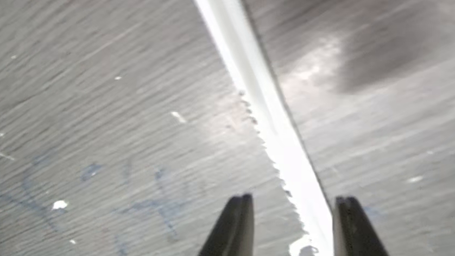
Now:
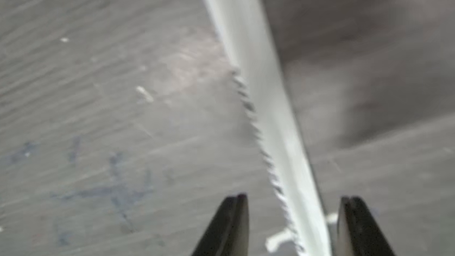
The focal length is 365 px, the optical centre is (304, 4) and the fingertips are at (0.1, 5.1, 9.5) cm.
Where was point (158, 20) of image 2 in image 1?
[183, 57]
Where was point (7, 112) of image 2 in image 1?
[78, 139]
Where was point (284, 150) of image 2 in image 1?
[291, 159]
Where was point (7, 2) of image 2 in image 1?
[78, 53]
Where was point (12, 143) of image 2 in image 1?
[82, 164]
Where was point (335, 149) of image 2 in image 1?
[333, 156]
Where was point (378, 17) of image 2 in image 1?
[349, 41]
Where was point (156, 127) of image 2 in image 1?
[189, 145]
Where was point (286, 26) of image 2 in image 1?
[278, 54]
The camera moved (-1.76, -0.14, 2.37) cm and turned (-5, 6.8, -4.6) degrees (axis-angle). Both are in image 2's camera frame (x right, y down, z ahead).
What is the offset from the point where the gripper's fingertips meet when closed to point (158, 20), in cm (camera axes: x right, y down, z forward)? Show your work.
In image 1: (183, 57)
Lens distortion: small
Corrected for the turn = (183, 57) rotated by (5, -6.8, 4.6) degrees = (131, 15)
Shift in x = 131 - 158 = -27 px
Pixels from centre = 131 - 304 = -173 px
Depth = (focal length × move right - pixels from centre × move ahead) / shift = (365 × (-1.76) - (-173) × 2.37) / (-27) = (-642.4 - (-410.01)) / (-27) = -232.39 / (-27) = 8.6 cm
Right of the camera = (x - centre x) × depth / focal length = (158 - 304) × 8.6 / 365 = -3.4 cm
Down from the camera = (y - centre y) × depth / focal length = (20 - 4) × 8.6 / 365 = 0.4 cm
Offset = (right, down, depth) - fingertips = (-3.4, 0.4, 8.6) - (0.1, 5.1, 9.5) = (-3.5, -4.7, -0.9) cm
Between the fingers? no
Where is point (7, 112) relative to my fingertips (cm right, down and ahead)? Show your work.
In image 1: (78, 139)
Lens distortion: small, but non-square pixels can throw off triangulation
Depth ≈ 10.8 cm
Right of the camera ≈ -8.8 cm
Down from the camera ≈ 3.0 cm
Offset = (right, down, depth) - fingertips = (-8.8, 3.0, 10.8) - (0.1, 5.1, 9.5) = (-8.9, -2.1, 1.3) cm
Between the fingers? no
